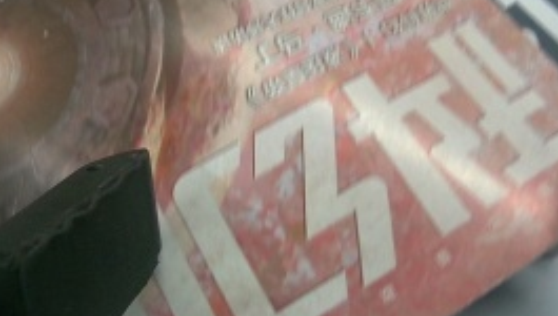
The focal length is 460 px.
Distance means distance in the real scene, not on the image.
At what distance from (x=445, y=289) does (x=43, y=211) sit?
7.4 cm

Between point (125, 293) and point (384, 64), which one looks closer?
point (125, 293)

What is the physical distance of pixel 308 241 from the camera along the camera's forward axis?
87 mm

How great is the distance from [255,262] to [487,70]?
0.064 m

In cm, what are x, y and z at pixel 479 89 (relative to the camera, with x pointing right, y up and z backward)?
(4.4, 1.5, -9.5)

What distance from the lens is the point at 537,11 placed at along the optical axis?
117 mm

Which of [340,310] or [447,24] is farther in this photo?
[447,24]

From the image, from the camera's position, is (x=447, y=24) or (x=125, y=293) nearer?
(x=125, y=293)

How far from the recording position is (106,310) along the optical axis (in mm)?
73

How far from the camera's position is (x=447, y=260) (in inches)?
3.73

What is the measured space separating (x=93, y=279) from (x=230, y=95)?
45 mm

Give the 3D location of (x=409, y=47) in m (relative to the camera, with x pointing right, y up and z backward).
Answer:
(0.030, 0.025, -0.100)

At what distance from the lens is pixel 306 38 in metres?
0.103

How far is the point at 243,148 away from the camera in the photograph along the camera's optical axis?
9.5 centimetres

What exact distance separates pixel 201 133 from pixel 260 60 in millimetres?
21

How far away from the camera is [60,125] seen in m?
0.100

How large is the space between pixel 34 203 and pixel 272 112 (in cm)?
4.5

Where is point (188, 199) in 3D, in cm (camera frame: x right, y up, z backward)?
(-1.7, -0.8, -9.2)

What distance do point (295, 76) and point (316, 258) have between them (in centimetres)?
3.9

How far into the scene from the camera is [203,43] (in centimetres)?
10.4

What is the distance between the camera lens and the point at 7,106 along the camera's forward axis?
0.102 metres
